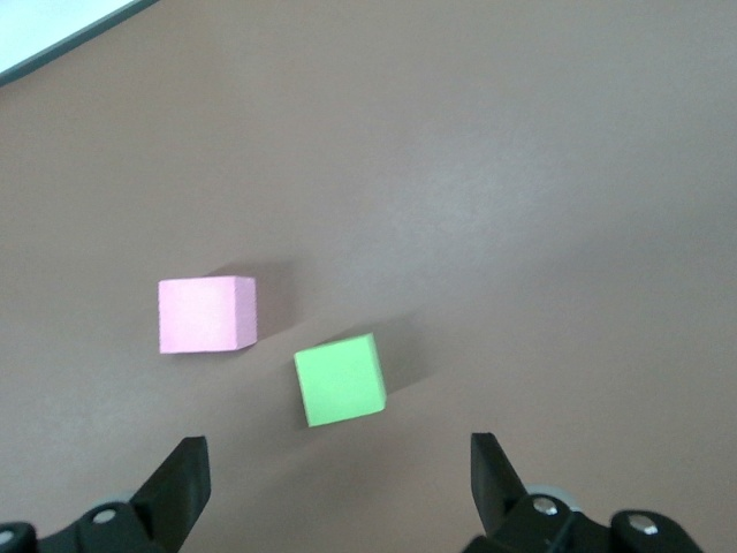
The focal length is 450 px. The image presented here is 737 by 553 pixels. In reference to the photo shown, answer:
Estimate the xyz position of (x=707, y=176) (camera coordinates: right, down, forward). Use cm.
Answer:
(30.6, -9.2, 40.1)

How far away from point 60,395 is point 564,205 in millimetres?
506

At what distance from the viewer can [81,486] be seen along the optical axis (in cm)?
41.6

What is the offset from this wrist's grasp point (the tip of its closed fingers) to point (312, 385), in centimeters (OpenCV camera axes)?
(-3.5, 2.4, 18.6)

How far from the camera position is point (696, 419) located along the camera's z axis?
0.40m

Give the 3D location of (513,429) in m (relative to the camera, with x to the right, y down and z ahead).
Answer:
(0.128, 0.137, 0.402)

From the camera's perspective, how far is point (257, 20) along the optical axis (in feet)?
1.39

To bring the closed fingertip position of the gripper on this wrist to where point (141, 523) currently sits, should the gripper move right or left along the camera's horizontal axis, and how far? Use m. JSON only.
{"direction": "left", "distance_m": 0.042}

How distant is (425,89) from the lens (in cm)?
41.5

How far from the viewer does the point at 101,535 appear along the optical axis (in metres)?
0.10

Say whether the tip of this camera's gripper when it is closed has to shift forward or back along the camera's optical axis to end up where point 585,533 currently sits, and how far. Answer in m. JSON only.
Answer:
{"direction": "back", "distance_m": 0.064}

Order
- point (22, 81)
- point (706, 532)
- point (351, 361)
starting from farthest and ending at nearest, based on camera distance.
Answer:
point (22, 81) → point (706, 532) → point (351, 361)

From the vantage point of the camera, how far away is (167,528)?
0.12 m

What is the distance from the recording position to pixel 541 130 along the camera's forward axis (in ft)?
1.34

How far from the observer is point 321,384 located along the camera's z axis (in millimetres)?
350

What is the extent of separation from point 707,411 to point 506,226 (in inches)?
9.61

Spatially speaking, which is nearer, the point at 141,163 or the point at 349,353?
the point at 349,353

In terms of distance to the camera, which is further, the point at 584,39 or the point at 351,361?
the point at 584,39

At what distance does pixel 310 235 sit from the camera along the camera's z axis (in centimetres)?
41.6

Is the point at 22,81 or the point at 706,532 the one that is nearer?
the point at 706,532

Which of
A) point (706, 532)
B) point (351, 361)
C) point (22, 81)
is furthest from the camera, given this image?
point (22, 81)

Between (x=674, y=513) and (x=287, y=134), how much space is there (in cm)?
49.2

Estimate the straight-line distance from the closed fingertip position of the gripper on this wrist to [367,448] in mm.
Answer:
262

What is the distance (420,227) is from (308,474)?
0.819 ft

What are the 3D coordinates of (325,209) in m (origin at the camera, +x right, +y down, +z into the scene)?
(-0.043, -0.065, 0.416)

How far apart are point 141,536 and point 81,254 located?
41.1 cm

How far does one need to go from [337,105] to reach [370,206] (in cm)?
10.1
